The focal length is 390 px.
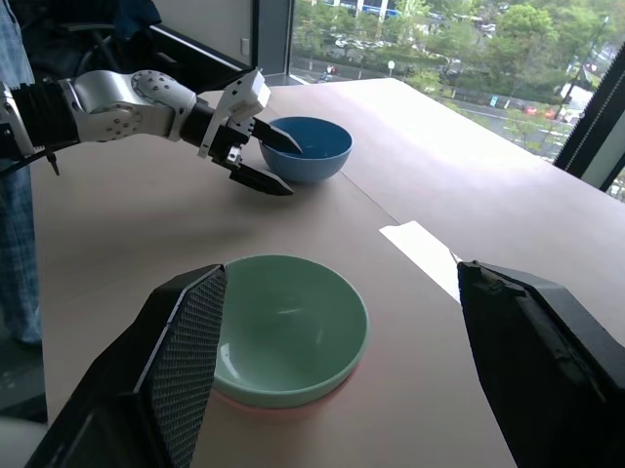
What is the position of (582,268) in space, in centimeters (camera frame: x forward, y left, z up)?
(46.8, -33.9, -4.2)

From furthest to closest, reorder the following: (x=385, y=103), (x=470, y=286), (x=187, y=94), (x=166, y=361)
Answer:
(x=385, y=103) > (x=187, y=94) > (x=470, y=286) > (x=166, y=361)

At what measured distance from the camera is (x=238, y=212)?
45.9 cm

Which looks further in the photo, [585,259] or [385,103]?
[385,103]

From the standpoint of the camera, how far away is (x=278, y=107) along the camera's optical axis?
0.723 m

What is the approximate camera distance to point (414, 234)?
47.5cm

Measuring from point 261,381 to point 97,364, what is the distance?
242 mm

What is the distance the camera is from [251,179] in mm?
453

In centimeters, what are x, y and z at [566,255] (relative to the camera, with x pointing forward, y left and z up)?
(48.4, -33.0, -2.7)

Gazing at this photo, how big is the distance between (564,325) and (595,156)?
0.976m

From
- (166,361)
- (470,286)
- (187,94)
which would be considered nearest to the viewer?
(166,361)

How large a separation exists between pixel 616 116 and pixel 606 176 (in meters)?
0.145

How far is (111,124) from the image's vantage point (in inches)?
14.92

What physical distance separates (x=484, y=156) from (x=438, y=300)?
15.79 inches

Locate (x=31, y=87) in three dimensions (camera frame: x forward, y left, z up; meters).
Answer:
(0.344, 0.249, 0.134)

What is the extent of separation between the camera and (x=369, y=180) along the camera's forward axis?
560 millimetres

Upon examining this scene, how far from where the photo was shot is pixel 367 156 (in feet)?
2.040

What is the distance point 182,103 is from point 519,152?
61.8 cm

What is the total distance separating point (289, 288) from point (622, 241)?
1.621 feet

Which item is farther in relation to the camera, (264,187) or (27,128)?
(264,187)

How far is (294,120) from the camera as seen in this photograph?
570 mm

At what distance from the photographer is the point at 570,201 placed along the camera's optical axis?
1.966ft

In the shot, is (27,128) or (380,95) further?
(380,95)
